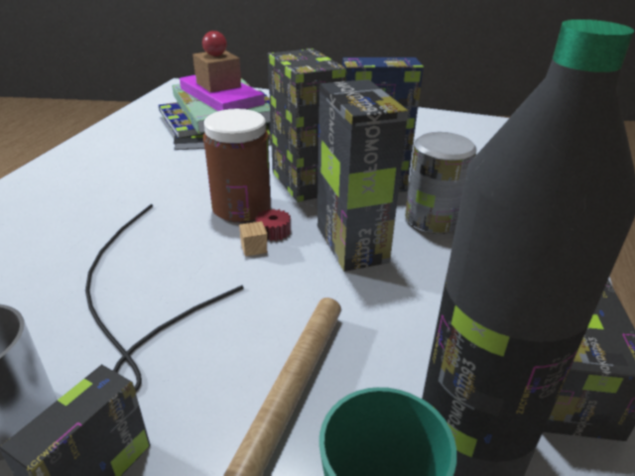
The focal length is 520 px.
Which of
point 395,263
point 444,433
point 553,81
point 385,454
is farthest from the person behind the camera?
point 395,263

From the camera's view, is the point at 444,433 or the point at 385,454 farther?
the point at 385,454

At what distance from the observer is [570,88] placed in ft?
0.78

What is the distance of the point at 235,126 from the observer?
603 mm

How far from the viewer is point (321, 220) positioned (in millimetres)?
633

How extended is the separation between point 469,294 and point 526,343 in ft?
0.13

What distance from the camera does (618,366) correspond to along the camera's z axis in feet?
1.23

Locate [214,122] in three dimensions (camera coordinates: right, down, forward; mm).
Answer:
(-121, -137, 612)

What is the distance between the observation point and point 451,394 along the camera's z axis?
1.106ft

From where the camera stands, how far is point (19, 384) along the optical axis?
373 mm

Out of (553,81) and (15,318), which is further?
(15,318)

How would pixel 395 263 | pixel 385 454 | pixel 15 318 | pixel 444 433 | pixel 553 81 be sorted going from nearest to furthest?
pixel 553 81 < pixel 444 433 < pixel 385 454 < pixel 15 318 < pixel 395 263

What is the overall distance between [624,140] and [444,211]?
382 mm

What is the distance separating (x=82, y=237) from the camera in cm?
63.2

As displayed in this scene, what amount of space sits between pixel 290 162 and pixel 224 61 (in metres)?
0.28

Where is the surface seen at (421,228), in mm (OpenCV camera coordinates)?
(130, -12, 648)

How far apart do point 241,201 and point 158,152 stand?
268 mm

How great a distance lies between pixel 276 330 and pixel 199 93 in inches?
21.19

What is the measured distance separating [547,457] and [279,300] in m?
0.28

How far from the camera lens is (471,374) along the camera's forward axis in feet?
1.04

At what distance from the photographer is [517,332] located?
0.28 metres

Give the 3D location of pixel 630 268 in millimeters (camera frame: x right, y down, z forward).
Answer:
(1272, 123, 2082)
